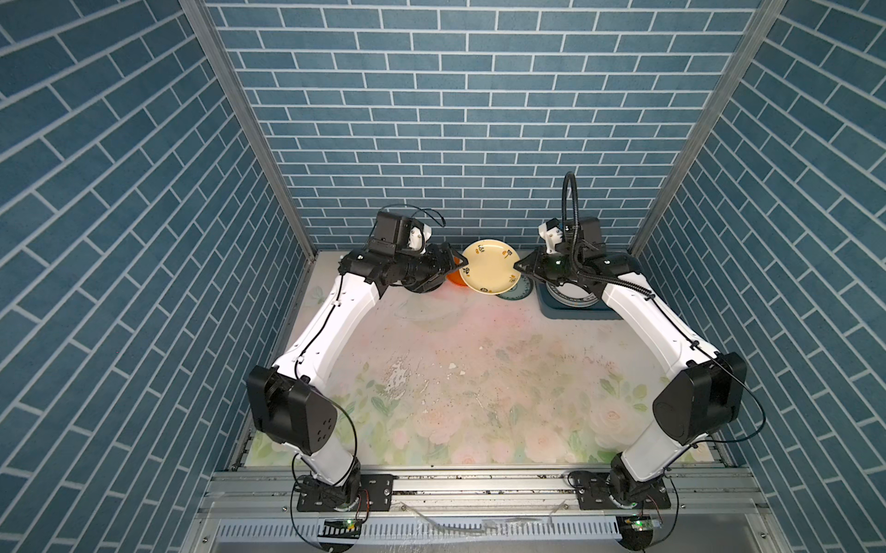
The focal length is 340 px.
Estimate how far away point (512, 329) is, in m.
1.037
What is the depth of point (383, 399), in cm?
89.6
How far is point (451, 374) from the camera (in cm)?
93.8
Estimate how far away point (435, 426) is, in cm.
85.1
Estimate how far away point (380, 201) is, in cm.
112.1
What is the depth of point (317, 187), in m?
1.087
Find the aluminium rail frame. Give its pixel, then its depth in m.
(736, 514), 0.732 m
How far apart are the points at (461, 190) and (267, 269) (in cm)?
63.9
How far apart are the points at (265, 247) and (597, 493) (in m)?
1.076
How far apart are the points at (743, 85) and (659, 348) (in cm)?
74.7
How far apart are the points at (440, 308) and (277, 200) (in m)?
0.626
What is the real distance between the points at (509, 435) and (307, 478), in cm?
47.5
